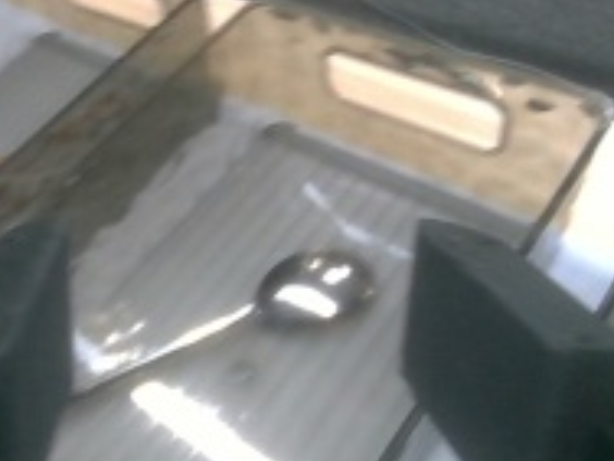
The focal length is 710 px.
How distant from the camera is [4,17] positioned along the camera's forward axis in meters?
0.412

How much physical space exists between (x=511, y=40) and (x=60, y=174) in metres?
1.327

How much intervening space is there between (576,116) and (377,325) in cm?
10.8

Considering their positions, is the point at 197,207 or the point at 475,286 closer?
the point at 475,286

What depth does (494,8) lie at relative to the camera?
152.4 cm

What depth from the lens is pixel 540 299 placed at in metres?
0.082

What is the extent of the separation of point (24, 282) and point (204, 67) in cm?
25.7

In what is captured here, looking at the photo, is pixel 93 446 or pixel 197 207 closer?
pixel 93 446

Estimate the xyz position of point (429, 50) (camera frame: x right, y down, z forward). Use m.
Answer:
(0.047, -0.071, 0.292)

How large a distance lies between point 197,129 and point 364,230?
0.096m

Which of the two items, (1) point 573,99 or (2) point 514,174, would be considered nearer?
(1) point 573,99

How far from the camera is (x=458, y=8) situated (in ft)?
5.032

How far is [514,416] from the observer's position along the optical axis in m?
0.080

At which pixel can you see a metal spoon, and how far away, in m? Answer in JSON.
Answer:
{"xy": [269, 299], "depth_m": 0.308}

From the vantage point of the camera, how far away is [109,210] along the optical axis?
1.035 feet

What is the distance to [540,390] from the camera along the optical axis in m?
0.076

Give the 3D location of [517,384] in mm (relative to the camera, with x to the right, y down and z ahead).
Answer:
(21, 16, 79)

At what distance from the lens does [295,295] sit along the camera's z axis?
0.308 meters
